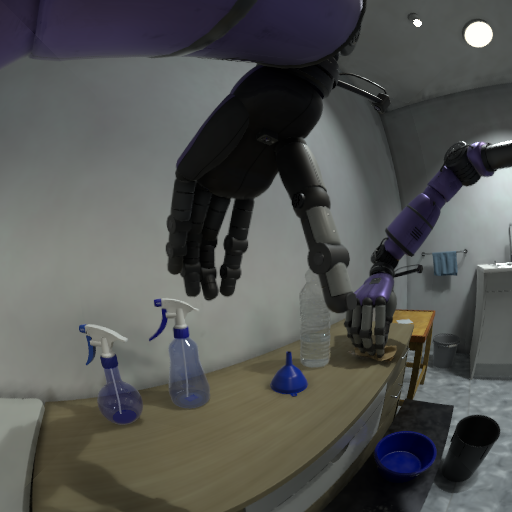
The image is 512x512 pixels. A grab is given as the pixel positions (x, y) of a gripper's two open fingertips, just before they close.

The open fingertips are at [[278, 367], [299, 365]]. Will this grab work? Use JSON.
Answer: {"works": true}

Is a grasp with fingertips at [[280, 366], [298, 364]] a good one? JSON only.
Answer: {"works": true}

